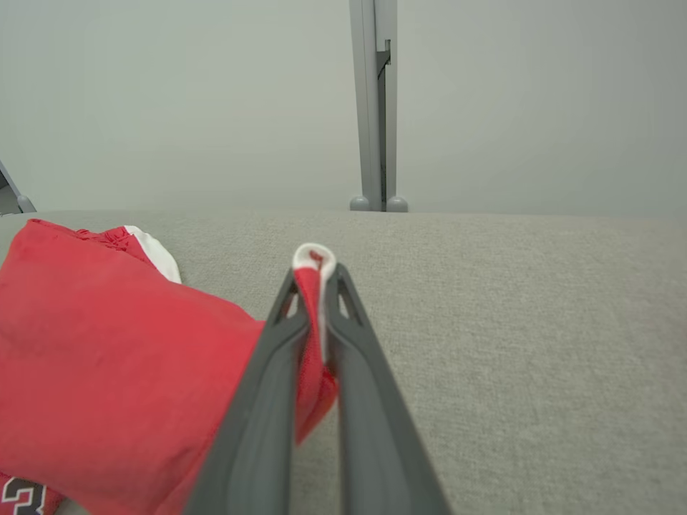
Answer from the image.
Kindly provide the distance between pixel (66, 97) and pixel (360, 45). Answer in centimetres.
It's about 64.2 centimetres.

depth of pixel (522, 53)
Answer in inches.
The camera is 19.5 inches from pixel (522, 53).

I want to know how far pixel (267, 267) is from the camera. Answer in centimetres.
29.6 centimetres, roughly.

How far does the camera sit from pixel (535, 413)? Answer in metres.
Pixel (535, 413) sits about 0.177 metres away.

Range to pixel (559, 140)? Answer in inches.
Roughly 21.5 inches.

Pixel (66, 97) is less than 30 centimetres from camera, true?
No

